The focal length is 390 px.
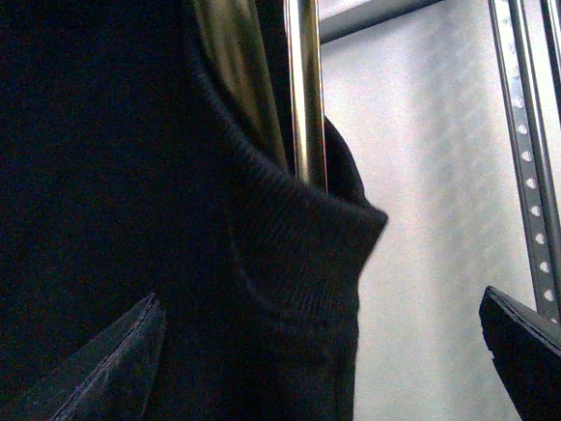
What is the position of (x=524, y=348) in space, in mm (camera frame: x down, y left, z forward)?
(29, -52, 81)

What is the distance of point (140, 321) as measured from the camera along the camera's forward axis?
0.086 m

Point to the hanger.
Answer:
[303,74]

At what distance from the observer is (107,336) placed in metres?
0.078

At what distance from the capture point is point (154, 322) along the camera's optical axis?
93 mm

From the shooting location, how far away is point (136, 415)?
8.1 centimetres

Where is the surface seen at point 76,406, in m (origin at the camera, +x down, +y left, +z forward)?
(0.033, 0.035, 0.064)

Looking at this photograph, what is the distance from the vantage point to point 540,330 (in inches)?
3.13

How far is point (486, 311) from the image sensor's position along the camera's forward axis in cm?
9.7

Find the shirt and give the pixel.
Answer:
(88,171)

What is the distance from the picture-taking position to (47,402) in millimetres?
65

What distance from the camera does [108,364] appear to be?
74 mm
